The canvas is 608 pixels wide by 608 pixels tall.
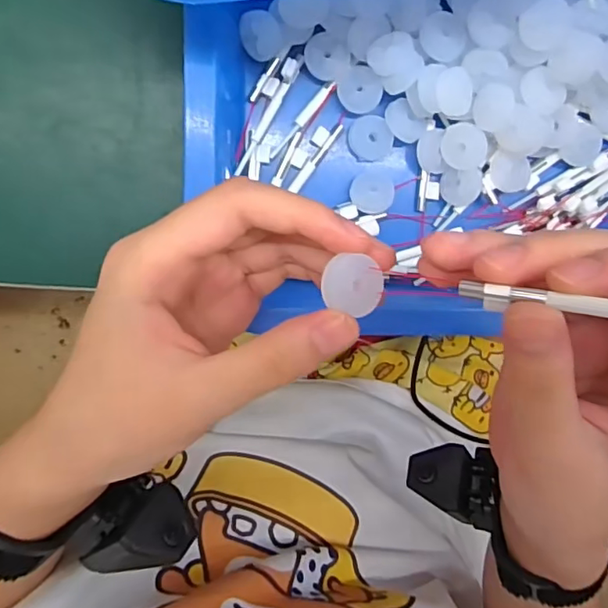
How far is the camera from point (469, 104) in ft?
0.81

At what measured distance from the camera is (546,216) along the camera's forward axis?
0.27 metres

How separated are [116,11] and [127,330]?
16.2 centimetres

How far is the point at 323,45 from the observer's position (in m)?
0.25

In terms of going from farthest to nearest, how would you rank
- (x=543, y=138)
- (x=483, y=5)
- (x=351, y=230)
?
1. (x=543, y=138)
2. (x=483, y=5)
3. (x=351, y=230)

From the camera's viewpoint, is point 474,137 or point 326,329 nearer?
point 326,329

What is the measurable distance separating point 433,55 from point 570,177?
0.314ft

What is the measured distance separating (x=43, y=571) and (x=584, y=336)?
29.7cm

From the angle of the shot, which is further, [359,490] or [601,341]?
[359,490]

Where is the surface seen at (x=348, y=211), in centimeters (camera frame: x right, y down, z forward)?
(2.2, -4.5, 26.2)

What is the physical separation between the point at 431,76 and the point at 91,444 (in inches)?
7.76

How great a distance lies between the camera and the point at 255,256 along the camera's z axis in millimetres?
205

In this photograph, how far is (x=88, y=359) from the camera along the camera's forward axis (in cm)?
18.5

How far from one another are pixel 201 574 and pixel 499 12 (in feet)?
1.19

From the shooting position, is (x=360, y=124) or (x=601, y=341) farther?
(x=360, y=124)

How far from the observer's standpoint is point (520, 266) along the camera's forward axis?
0.470ft

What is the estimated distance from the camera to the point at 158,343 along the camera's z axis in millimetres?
181

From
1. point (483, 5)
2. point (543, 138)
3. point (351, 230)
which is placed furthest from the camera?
point (543, 138)

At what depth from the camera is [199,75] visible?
0.23m

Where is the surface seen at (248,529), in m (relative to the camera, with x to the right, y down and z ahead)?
(-0.037, 0.159, 0.404)

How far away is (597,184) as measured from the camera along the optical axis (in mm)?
269

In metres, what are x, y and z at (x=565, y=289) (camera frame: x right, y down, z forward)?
(0.067, -0.004, 0.136)

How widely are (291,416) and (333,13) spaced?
1.090 ft
